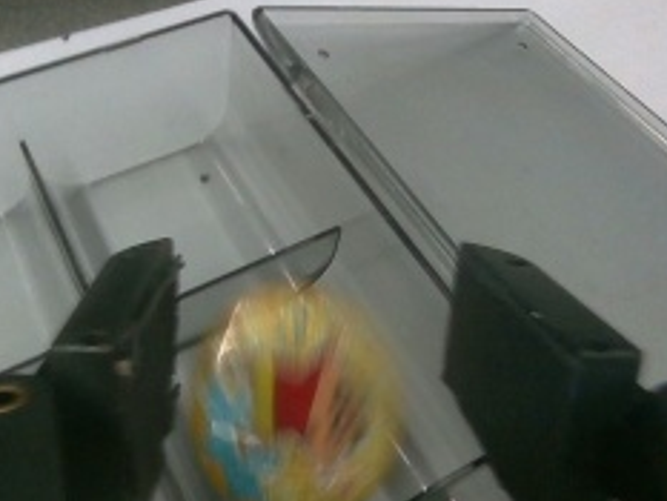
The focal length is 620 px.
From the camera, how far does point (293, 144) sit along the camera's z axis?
6.20 inches

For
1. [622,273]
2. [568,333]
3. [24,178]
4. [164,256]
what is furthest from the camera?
[622,273]

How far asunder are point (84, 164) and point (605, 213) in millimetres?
153

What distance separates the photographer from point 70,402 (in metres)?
0.07

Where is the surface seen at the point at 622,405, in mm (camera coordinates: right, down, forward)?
(31, 17, 71)

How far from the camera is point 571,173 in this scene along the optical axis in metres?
0.20

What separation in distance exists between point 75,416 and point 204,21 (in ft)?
0.41

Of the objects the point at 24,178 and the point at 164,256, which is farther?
the point at 24,178

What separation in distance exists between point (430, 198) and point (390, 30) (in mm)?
74

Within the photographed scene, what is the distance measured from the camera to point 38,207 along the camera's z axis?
16.4 cm

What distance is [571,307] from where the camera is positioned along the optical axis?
0.258 feet

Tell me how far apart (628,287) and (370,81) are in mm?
100

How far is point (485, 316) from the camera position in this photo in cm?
8.5

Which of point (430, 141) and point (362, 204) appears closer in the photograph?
point (362, 204)

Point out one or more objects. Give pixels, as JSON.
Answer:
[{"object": "blurred yellow ball", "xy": [296, 410]}]

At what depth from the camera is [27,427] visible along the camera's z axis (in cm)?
6.0

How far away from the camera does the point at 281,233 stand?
0.17 m

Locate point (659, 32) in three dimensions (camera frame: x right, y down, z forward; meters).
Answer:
(0.120, -0.081, 0.250)
